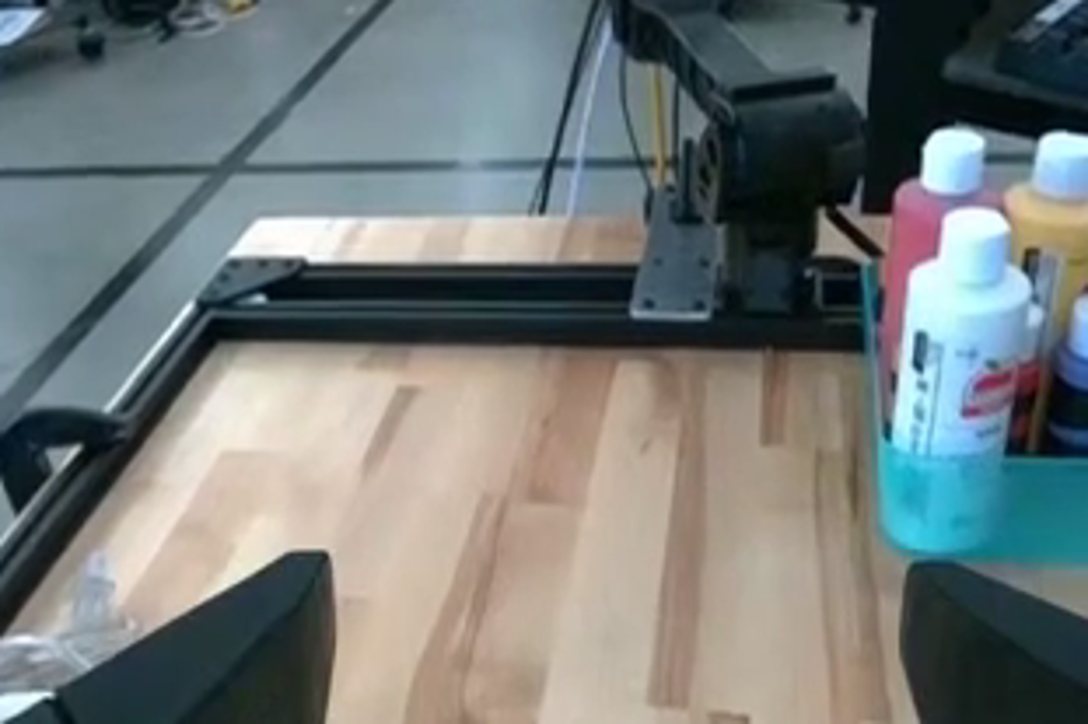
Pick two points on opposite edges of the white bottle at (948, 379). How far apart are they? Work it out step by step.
Actual span ≈ 5.0 cm
Endpoints: (895, 372), (1017, 389)
Span in pixels = sqrt((1017 - 895)^2 + (389 - 372)^2) = 123 px
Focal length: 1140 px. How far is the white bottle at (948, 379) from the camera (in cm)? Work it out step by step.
Depth = focal length * actual span / span in pixels = 1140 * 5.0 / 123 = 46.3 cm
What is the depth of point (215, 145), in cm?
326.5
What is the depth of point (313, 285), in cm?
78.1
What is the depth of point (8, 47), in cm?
393.4
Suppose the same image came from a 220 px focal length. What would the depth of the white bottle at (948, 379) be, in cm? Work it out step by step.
Depth = focal length * actual span / span in pixels = 220 * 5.0 / 123 = 8.9 cm
